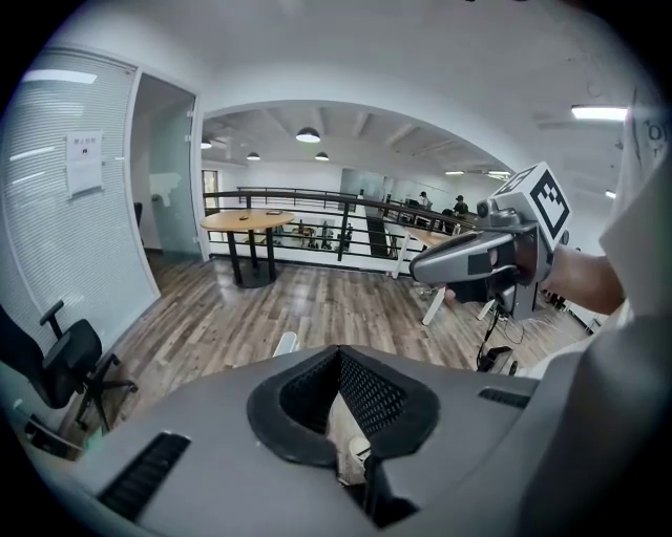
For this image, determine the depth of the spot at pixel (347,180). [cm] Approximately 646.7 centimetres.
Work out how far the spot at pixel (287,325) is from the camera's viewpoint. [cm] Approximately 125.1 centimetres.
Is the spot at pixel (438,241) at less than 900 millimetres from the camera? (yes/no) No.
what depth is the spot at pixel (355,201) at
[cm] Approximately 189.8 centimetres.
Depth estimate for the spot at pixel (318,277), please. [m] Approximately 1.953 metres.
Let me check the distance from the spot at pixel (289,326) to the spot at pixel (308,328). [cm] Approximately 15.9 centimetres.
